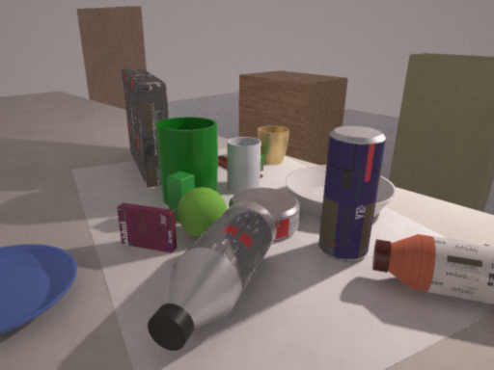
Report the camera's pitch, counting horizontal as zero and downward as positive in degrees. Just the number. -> 22
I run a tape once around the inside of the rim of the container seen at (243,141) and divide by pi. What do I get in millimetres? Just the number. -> 46
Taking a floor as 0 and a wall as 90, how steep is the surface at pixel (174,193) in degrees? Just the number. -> 90
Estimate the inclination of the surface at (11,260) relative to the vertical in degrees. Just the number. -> 65
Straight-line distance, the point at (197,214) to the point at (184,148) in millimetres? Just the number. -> 103
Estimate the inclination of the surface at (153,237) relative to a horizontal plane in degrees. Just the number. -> 90
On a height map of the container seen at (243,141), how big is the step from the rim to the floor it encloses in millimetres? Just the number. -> 68
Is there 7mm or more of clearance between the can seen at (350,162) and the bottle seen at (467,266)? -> Yes
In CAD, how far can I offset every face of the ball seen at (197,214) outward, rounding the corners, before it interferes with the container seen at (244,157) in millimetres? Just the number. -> 96
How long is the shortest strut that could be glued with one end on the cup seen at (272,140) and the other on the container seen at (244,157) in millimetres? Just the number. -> 82
